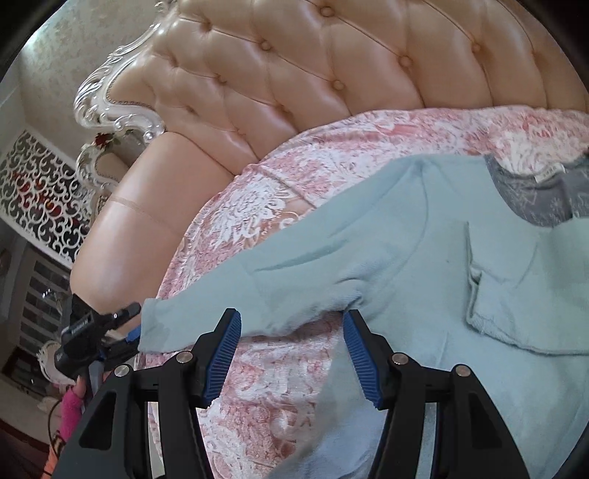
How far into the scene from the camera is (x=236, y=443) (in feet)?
0.44

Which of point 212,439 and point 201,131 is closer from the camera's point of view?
point 212,439

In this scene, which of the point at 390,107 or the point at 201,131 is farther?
the point at 201,131

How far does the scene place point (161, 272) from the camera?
0.45m

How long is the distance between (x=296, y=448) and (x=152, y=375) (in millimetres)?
111

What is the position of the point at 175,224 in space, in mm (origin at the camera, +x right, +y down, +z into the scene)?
(-273, -67, 480)

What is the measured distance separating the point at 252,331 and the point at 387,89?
376 mm

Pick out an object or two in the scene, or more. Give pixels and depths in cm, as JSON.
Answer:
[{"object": "buttoned backrest", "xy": [331, 73], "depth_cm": 27.6}, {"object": "padded armrest", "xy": [122, 235], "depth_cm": 39.6}]

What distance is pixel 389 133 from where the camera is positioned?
0.22 meters

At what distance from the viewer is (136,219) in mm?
420

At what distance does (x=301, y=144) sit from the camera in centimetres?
33.5

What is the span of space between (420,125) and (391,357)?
0.846 ft

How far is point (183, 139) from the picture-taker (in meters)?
0.49

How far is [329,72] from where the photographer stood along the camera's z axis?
0.905 ft

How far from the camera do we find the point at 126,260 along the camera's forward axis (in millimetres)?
399

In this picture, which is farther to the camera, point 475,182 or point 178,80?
point 178,80

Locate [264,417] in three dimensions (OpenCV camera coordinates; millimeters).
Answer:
(-20, 121, 135)

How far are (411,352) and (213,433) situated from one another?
0.18 metres
